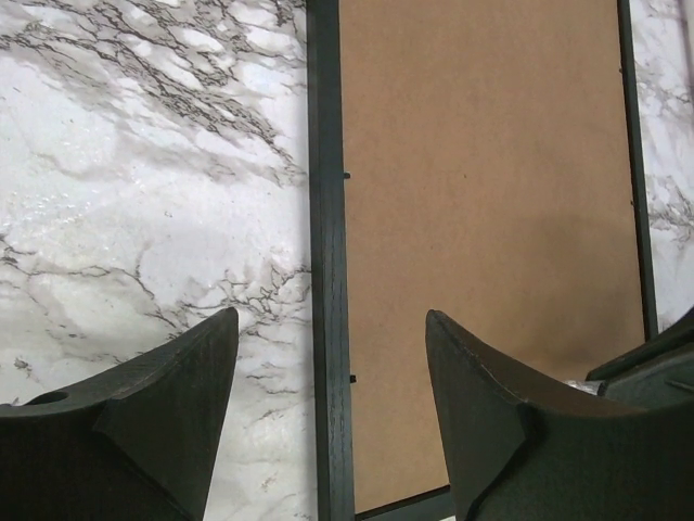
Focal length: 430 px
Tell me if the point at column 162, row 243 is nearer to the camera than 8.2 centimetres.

No.

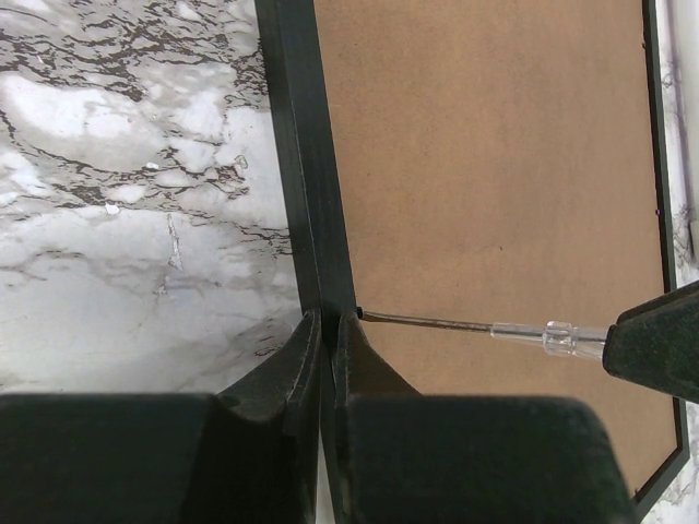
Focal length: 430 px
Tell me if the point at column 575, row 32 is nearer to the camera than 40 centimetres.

Yes.

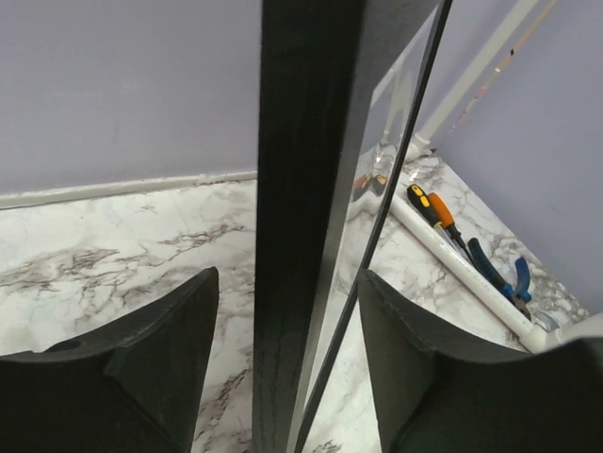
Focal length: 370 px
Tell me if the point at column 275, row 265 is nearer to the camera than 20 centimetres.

Yes.

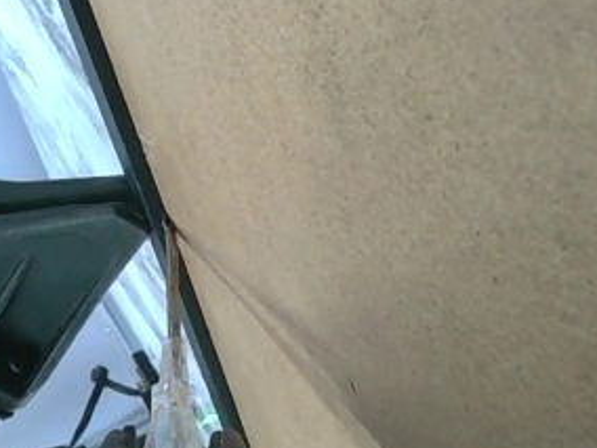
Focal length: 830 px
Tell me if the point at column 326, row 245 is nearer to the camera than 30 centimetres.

Yes.

